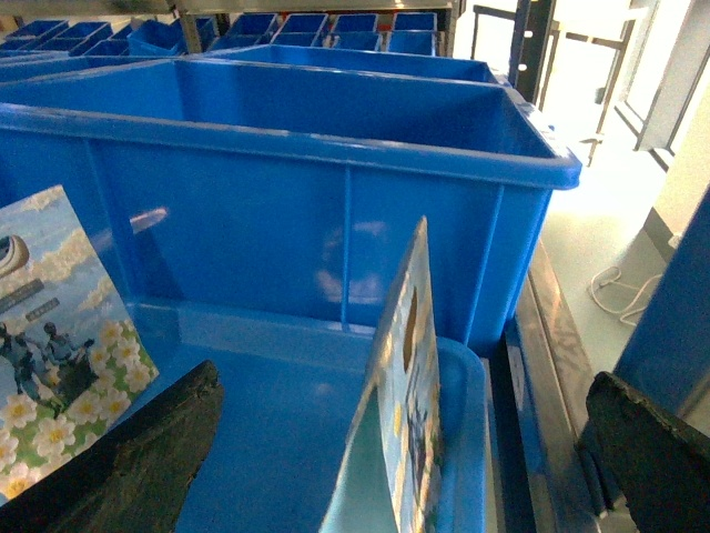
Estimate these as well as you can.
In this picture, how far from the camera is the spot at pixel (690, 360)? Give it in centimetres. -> approx. 16.5cm
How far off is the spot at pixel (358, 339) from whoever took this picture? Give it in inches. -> approx. 13.6in
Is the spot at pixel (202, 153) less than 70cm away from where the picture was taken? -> yes
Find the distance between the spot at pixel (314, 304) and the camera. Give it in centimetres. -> approx. 35.5cm
